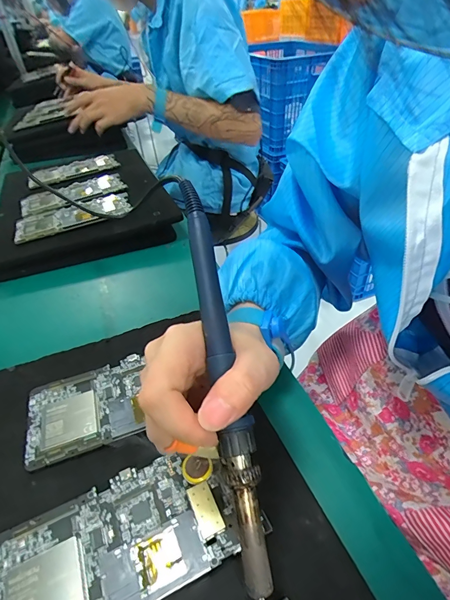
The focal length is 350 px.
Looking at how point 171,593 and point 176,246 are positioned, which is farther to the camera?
point 176,246

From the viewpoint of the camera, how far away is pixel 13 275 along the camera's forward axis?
43.6 cm

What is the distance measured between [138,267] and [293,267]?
0.756ft

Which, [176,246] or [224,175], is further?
[224,175]

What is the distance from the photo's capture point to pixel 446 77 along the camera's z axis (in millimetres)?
180

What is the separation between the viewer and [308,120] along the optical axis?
29.1 centimetres

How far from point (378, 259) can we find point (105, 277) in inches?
12.25

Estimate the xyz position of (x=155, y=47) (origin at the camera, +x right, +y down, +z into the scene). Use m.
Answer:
(-0.151, -0.549, 0.763)

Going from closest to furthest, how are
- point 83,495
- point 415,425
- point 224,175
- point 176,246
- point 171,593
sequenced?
1. point 171,593
2. point 83,495
3. point 415,425
4. point 176,246
5. point 224,175

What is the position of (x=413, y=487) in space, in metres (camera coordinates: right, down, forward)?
(0.165, 0.165, 0.308)

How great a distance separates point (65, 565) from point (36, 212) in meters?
0.449

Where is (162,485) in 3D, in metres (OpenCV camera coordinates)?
(-0.041, 0.121, 0.229)

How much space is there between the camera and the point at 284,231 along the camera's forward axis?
0.366 m

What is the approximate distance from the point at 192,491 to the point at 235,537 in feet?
0.118

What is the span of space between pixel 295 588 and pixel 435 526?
5.80 inches

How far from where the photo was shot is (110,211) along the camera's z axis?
0.476m

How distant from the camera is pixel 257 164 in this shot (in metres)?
0.974

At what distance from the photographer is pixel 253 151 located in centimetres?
93.7

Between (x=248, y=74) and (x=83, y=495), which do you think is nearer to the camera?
(x=83, y=495)

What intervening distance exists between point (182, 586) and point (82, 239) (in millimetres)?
381

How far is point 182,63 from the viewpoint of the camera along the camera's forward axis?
69.4 cm

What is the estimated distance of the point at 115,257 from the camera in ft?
1.522

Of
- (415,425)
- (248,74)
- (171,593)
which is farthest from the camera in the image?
(248,74)
